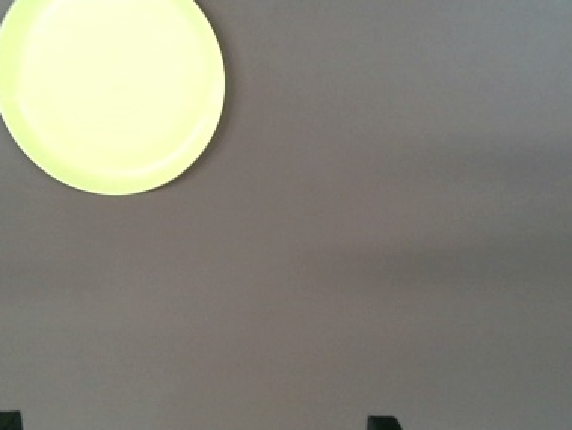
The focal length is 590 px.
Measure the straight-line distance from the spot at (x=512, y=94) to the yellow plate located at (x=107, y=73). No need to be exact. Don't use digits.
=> thirty-four centimetres
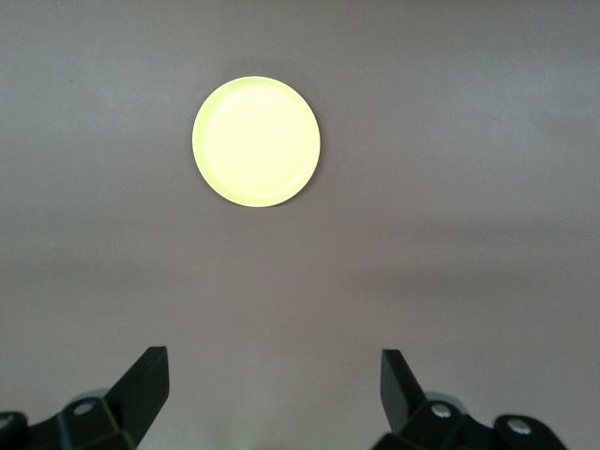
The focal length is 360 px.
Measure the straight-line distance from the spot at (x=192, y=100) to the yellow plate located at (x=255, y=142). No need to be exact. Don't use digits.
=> eleven centimetres
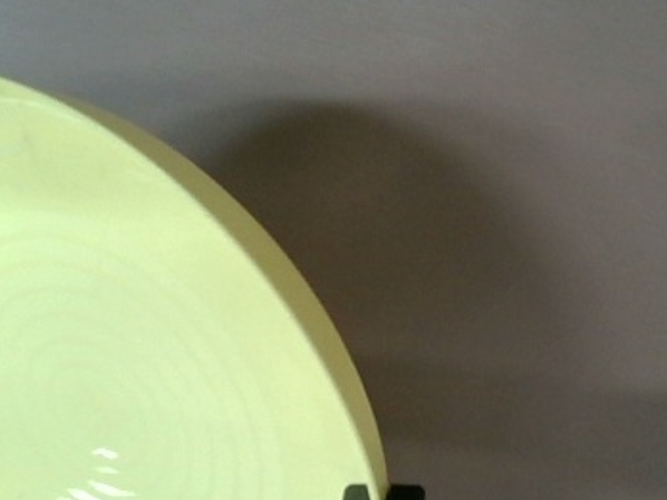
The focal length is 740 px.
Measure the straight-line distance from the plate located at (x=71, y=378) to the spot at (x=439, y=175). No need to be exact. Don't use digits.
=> eleven centimetres
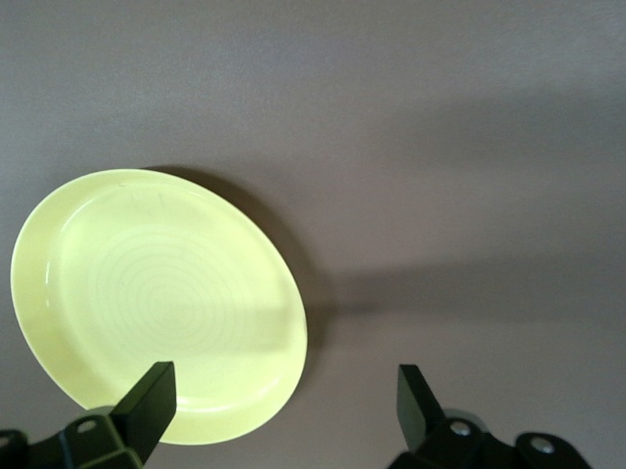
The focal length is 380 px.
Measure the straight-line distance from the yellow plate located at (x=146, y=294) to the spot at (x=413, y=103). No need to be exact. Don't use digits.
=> nineteen centimetres
